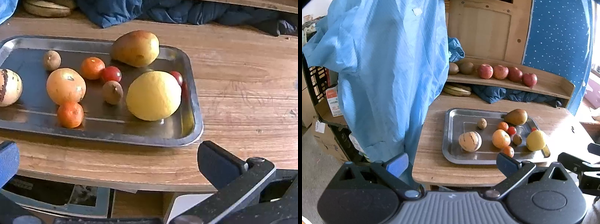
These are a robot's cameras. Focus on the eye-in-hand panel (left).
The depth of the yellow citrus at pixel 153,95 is 29.8 cm.
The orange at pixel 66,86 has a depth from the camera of 32.0 cm.
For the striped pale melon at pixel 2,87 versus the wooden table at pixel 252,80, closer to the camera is the striped pale melon.
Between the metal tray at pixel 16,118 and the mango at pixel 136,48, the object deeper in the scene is the mango.
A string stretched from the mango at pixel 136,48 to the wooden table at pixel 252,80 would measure 19.1 cm.
